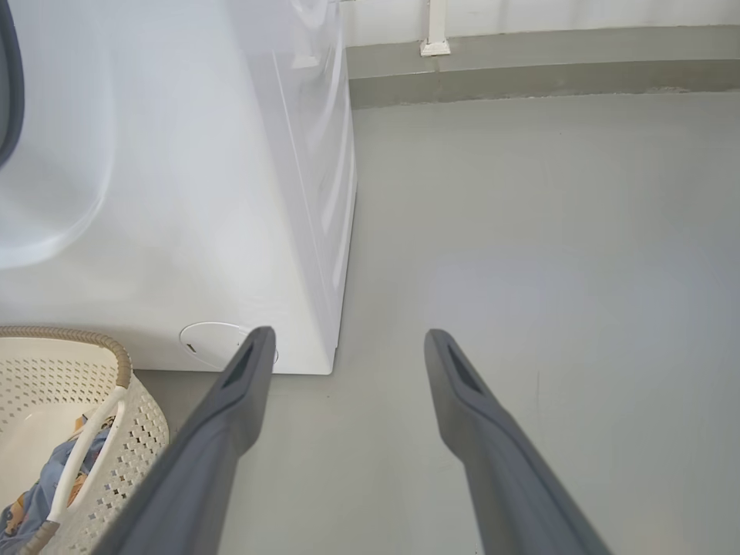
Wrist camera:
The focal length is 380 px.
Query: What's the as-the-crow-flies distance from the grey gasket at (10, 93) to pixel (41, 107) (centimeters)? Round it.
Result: 2 centimeters
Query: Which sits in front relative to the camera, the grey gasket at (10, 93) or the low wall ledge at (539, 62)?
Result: The grey gasket
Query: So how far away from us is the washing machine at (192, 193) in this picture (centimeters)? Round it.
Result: 24 centimeters
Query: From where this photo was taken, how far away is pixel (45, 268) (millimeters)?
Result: 305 millimeters
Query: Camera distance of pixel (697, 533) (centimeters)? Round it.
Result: 33 centimeters
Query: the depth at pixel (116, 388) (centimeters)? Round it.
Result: 31 centimeters
